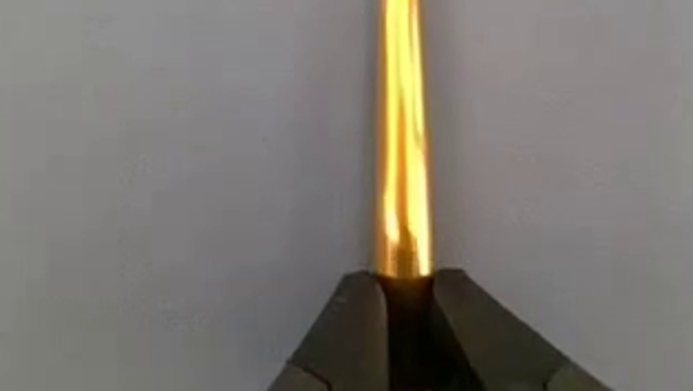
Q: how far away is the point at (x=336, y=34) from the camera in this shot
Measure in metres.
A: Depth: 0.104 metres.
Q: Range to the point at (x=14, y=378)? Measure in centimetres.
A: It's 10.3 centimetres away.
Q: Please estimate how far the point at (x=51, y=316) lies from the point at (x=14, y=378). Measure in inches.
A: Best guess: 0.4 inches.
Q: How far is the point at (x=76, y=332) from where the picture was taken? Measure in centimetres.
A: Estimated at 10.4 centimetres.
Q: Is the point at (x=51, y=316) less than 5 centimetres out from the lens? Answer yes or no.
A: No.
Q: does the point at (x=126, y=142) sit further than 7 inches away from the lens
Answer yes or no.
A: No.
